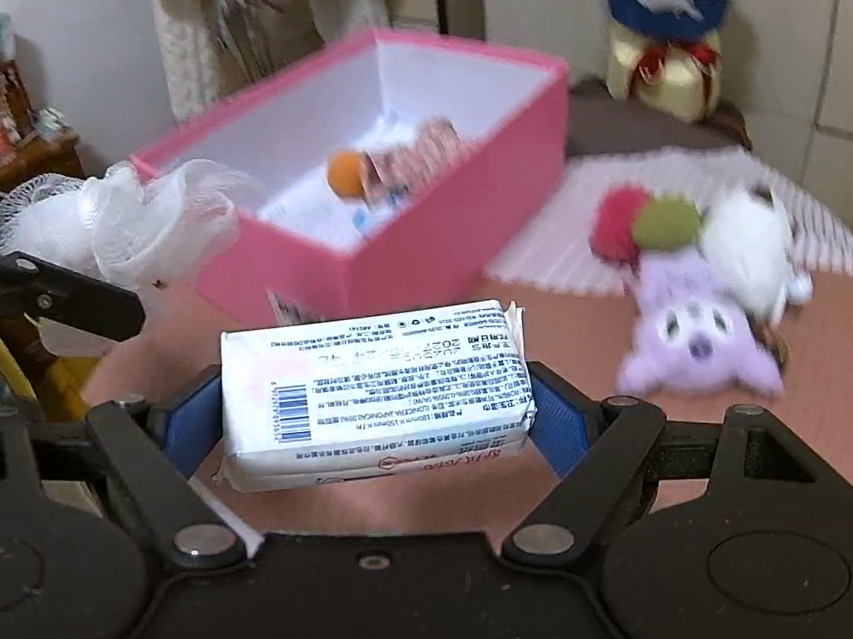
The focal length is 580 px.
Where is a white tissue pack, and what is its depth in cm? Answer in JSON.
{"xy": [423, 391], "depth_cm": 12.3}
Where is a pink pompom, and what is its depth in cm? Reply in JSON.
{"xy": [610, 237], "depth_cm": 38.3}
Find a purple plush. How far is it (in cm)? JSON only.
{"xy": [696, 341], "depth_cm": 29.2}
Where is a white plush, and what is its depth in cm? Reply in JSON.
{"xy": [747, 231], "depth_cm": 31.5}
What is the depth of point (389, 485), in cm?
28.5
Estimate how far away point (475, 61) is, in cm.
48.6
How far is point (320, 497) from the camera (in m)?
0.28
